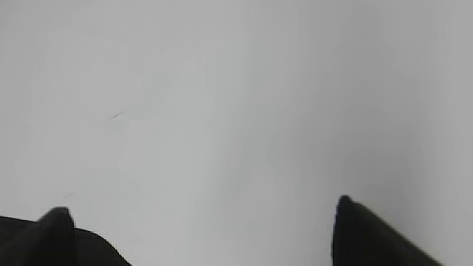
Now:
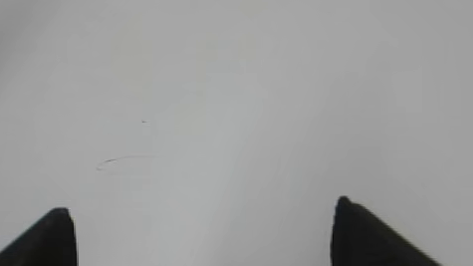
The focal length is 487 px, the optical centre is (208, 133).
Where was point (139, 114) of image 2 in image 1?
[140, 60]
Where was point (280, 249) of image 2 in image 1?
[292, 188]
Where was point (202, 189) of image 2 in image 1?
[213, 137]
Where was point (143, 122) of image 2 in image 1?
[145, 69]
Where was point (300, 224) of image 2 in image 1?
[310, 161]
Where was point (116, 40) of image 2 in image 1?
out of view
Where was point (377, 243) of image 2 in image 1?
on the gripper
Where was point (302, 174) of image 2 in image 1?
[309, 108]
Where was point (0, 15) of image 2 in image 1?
out of view
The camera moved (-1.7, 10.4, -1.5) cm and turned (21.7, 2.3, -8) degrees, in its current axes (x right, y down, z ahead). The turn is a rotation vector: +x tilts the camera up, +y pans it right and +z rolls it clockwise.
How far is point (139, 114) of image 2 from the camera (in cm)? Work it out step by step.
Same point in image 1: (140, 60)
Lens distortion: small
Corrected for the turn = (140, 60) rotated by (-21.7, -2.3, 8) degrees = (117, 236)
Shift in y = 236 - 114 = 122 px
Pixels from centre = 236 - 133 = 103 px
Depth = (focal length * move down - pixels from centre * move ahead) / shift = (487 * 10.4 - 103 * (-1.5)) / 122 = (5064.8 - (-154.5)) / 122 = 5219.3 / 122 = 42.8 cm
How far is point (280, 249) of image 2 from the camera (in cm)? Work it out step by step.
Same point in image 1: (292, 188)
Lens distortion: small
Corrected for the turn = (292, 188) rotated by (-21.7, -2.3, 8) degrees = (258, 404)
Shift in y = 404 - 249 = 155 px
Pixels from centre = 404 - 133 = 271 px
Depth = (focal length * move down - pixels from centre * move ahead) / shift = (487 * 10.4 - 271 * (-1.5)) / 155 = (5064.8 - (-406.5)) / 155 = 5471.3 / 155 = 35.3 cm
